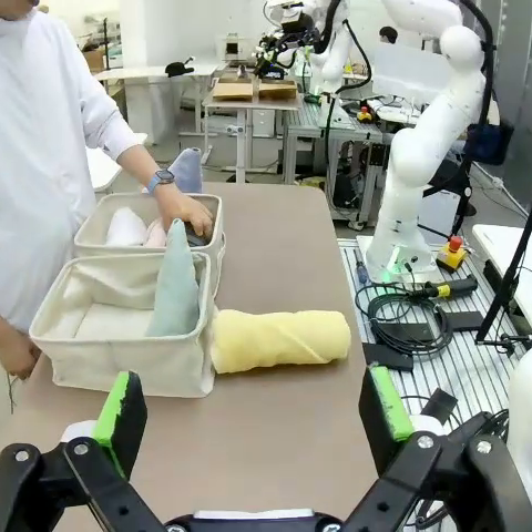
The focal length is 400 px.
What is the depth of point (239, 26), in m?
4.15
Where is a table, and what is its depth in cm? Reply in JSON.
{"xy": [277, 444], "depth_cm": 55.5}
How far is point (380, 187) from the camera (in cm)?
257.5
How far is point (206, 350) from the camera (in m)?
0.64
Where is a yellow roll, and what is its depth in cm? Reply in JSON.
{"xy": [279, 340], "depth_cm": 63.1}
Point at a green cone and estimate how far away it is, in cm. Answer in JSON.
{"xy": [175, 283], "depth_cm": 63.5}
